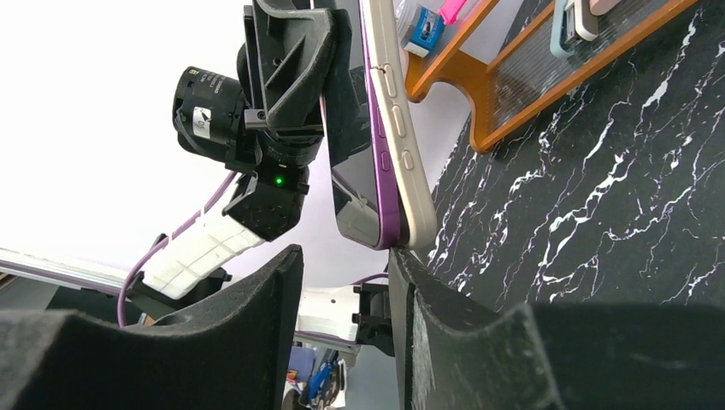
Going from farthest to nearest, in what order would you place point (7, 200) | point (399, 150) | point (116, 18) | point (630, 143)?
1. point (7, 200)
2. point (116, 18)
3. point (630, 143)
4. point (399, 150)

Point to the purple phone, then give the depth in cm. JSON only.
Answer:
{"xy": [382, 184], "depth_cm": 13.3}

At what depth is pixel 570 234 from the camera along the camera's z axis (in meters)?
0.406

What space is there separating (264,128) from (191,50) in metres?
0.533

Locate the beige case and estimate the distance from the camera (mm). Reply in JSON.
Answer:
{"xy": [408, 162], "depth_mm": 132}

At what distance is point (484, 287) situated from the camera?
51.5 cm

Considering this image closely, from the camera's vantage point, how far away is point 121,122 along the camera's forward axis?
2.184 feet

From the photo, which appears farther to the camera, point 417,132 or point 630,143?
point 417,132

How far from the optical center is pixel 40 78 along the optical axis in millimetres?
627

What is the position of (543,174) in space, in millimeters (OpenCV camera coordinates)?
(233, -44, 478)

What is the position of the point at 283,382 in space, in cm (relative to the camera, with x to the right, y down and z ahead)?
(-2.4, 5.2, 11.0)

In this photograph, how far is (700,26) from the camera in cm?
34.5

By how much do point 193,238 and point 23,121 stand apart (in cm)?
51.3

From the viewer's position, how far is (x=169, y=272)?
17.07 inches

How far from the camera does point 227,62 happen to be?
65.9 cm

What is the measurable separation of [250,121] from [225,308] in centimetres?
16.5

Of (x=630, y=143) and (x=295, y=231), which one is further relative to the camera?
(x=295, y=231)

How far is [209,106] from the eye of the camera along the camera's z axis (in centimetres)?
28.8

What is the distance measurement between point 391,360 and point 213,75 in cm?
59.5
